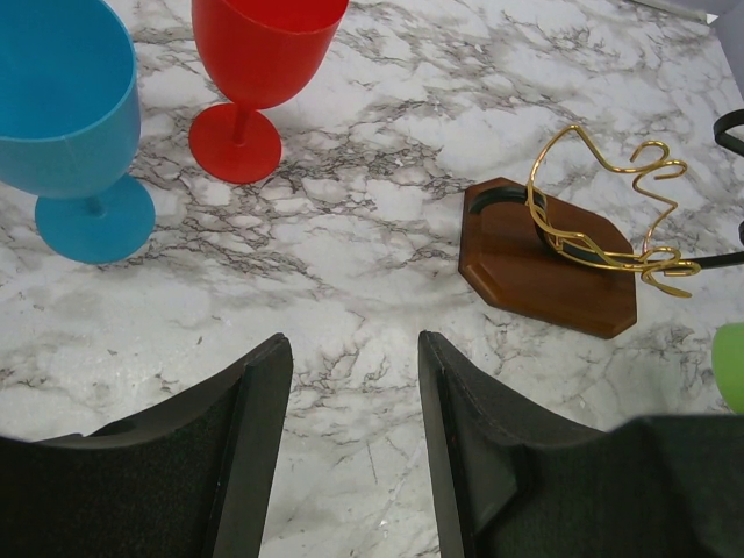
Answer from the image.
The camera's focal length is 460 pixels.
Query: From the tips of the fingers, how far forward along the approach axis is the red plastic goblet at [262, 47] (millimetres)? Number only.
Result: 162
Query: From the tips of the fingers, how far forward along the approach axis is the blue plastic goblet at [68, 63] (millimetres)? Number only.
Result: 155
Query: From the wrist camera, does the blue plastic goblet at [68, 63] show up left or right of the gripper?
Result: left
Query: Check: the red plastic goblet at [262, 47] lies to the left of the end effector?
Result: Yes
